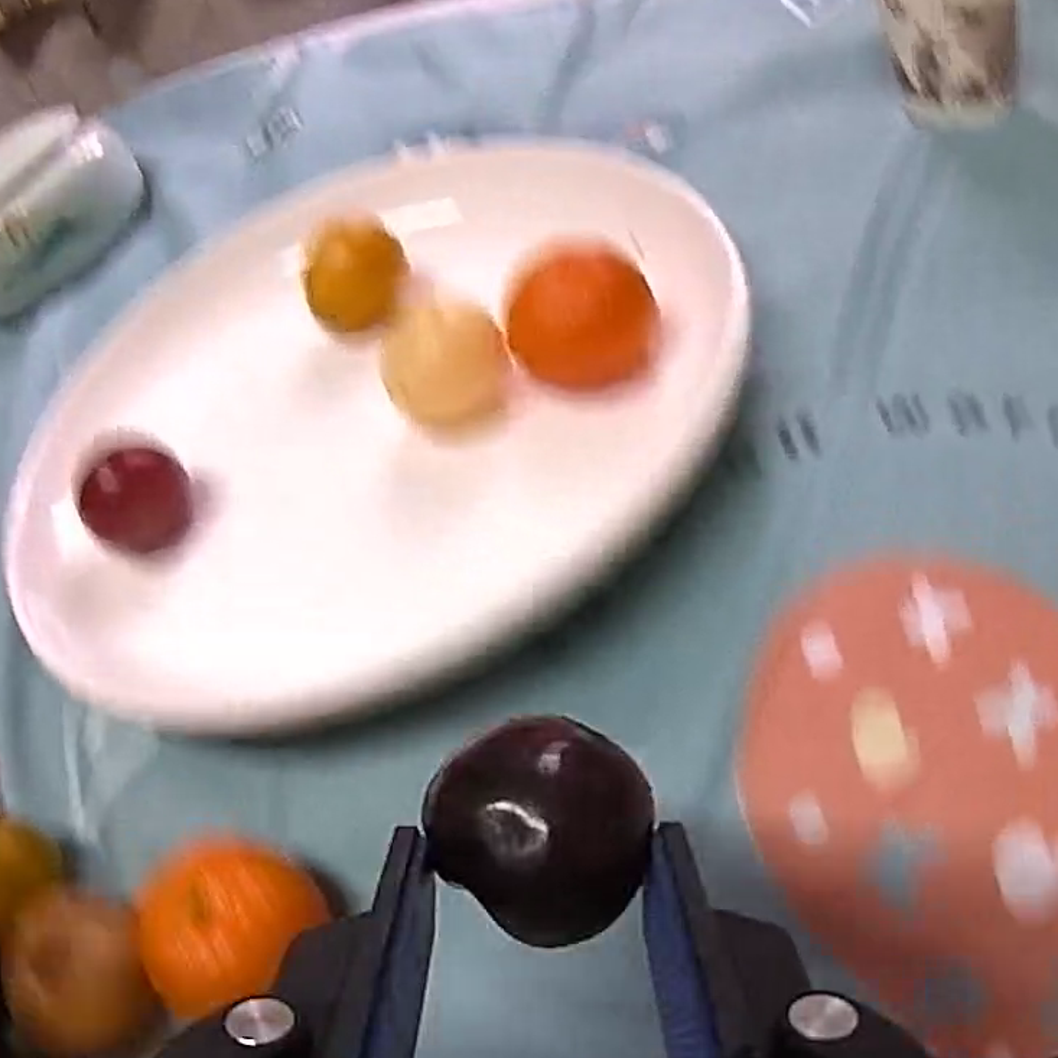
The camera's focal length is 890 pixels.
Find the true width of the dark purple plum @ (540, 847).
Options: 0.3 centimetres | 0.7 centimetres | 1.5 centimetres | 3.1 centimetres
3.1 centimetres
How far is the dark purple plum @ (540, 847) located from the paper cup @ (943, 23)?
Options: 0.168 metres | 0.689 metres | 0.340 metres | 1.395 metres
0.340 metres
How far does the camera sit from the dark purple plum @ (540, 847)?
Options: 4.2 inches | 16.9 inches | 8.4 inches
4.2 inches
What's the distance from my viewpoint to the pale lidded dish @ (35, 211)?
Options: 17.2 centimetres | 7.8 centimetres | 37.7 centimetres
37.7 centimetres
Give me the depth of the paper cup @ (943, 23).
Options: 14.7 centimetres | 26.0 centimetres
26.0 centimetres
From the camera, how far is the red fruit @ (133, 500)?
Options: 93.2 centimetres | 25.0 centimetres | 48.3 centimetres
25.0 centimetres
